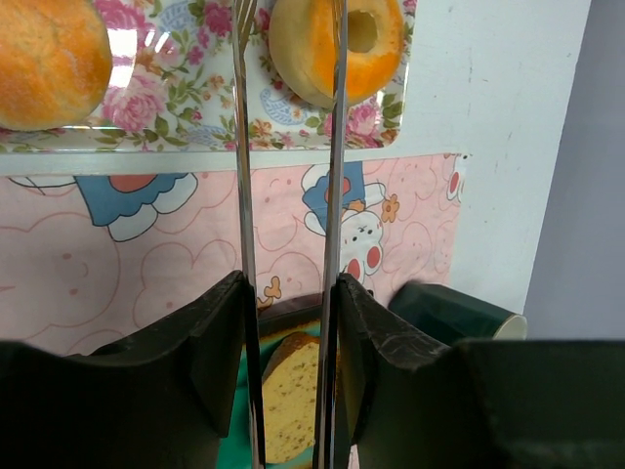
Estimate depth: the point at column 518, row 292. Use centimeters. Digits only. 62.2
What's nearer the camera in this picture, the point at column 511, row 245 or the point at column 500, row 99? point at column 500, row 99
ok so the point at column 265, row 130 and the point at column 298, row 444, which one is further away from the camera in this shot point at column 298, row 444
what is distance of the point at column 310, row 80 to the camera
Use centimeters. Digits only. 22.4
